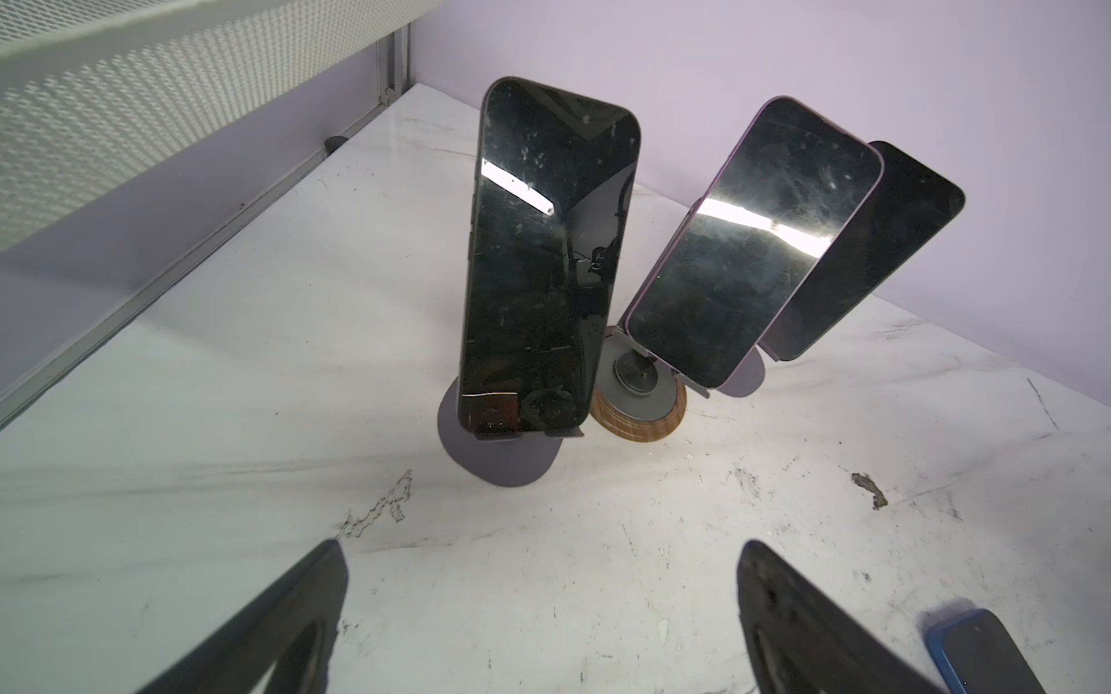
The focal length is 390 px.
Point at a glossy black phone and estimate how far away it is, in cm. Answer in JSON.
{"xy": [557, 140], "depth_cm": 16.2}
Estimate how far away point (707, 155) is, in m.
0.469
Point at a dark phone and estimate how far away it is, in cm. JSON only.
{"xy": [981, 663], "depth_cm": 25.5}
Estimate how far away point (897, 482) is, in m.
0.334
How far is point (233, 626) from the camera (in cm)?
6.8
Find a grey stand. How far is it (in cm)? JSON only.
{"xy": [503, 461], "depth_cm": 24.6}
